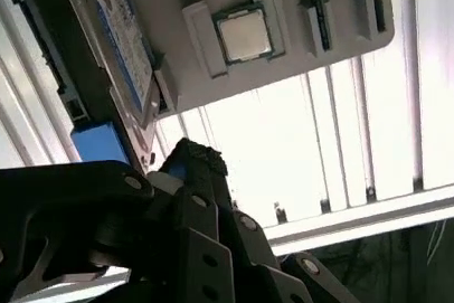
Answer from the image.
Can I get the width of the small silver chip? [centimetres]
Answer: about 3.2 centimeters
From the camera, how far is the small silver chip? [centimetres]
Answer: about 30.7 centimeters
